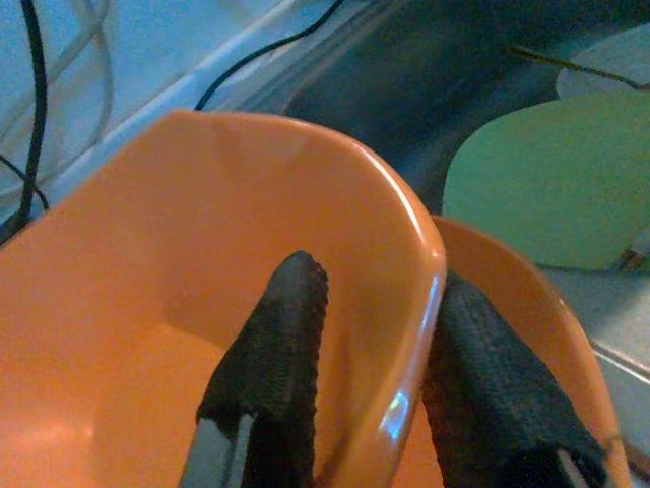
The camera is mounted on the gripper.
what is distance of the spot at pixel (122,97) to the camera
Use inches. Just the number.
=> 14.5
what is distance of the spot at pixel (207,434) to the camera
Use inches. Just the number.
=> 2.3
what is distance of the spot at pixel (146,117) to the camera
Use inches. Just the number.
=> 14.9
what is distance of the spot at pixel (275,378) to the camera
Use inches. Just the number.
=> 2.4
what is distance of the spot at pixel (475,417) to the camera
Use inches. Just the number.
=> 2.4
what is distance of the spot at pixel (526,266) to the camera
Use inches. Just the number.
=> 4.8
